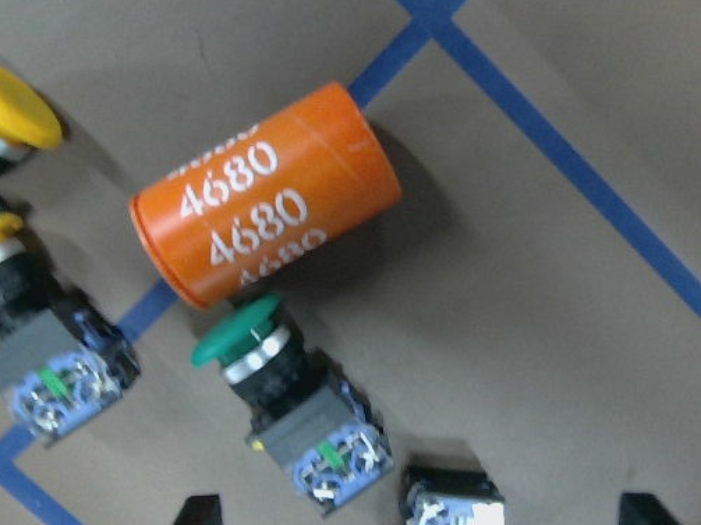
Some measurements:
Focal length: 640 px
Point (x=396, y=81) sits 24.3 cm from the camera.
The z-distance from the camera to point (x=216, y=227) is 20.2 cm.
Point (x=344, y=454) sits 22.9 cm from the camera.
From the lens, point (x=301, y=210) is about 20.4 cm away.
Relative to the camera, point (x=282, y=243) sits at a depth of 20.9 cm.
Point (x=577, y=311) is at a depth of 25.3 cm.
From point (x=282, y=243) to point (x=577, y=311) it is 12.4 cm.
